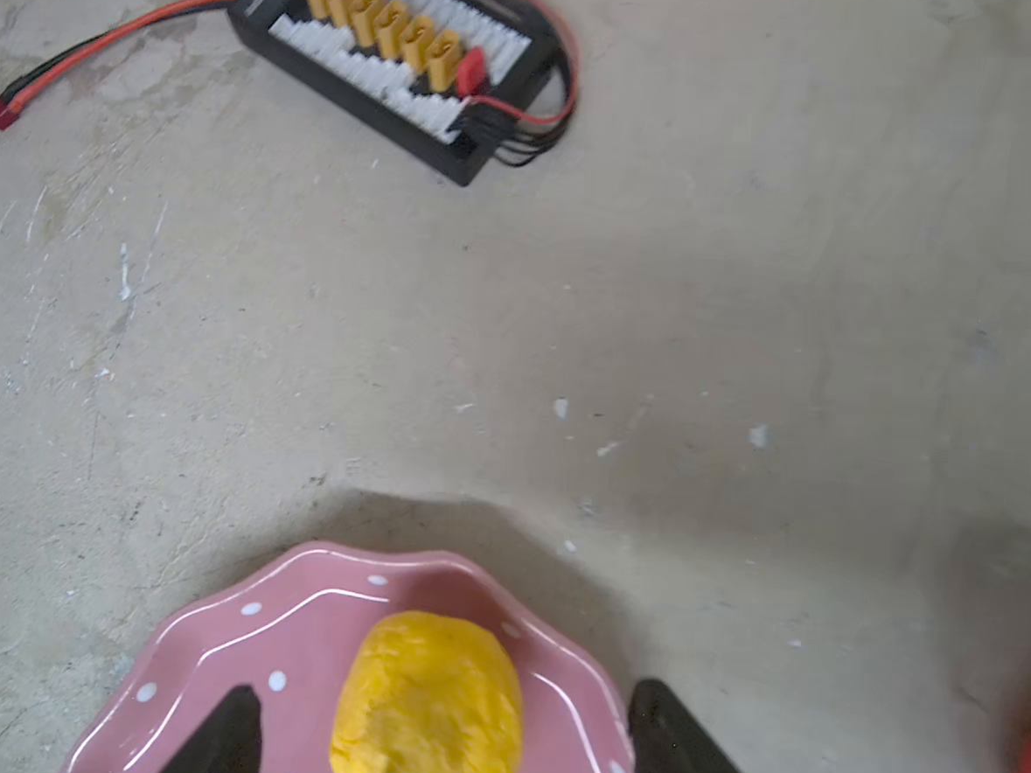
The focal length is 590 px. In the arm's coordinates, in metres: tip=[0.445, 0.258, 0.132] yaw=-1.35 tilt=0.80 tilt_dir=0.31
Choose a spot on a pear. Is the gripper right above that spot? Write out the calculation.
Pear: pixel (428, 728)
Where the gripper would land: (466, 675)
Gap right in the picture ≈ -0.009 m
Gap up in the picture ≈ -0.010 m
Picture right, in the arm's axes = (cos(yaw), sin(yaw)) = (cos(-1.35), sin(-1.35)) = (0.219, -0.976)
Picture up, in the arm's axes = (-sin(yaw), cos(yaw)) = (0.976, 0.219)
Move = gap right * picture right + gap up * picture up = -0.009 * (0.219, -0.976) + (-0.010) * (0.976, 0.219) = (-0.012, 0.007) m
New position = tip + move = (0.445, 0.258) + (-0.012, 0.007) = (0.433, 0.265) m
Length of the move = sqrt((-0.012)^2 + 0.007^2) = 0.014 m
Lined up (within 0.02 m)? 0.014 < 0.02, so yes
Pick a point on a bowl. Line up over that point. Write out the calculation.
Bowl: pixel (205, 663)
Where the gripper would land: (466, 675)
Gap right in the picture ≈ -0.092 m
Gap up in the picture ≈ -0.002 m
Picture right, in the arm's axes = (cos(yaw), sin(yaw)) = (cos(-1.35), sin(-1.35)) = (0.219, -0.976)
Picture up, in the arm's axes = (-sin(yaw), cos(yaw)) = (0.976, 0.219)
Move = gap right * picture right + gap up * picture up = -0.092 * (0.219, -0.976) + (-0.002) * (0.976, 0.219) = (-0.022, 0.089) m
New position = tip + move = (0.445, 0.258) + (-0.022, 0.089) = (0.423, 0.347) m
Length of the move = sqrt((-0.022)^2 + 0.089^2) = 0.092 m
Lined up before moving (within 0.02 m)? 0.092 >= 0.02, so no
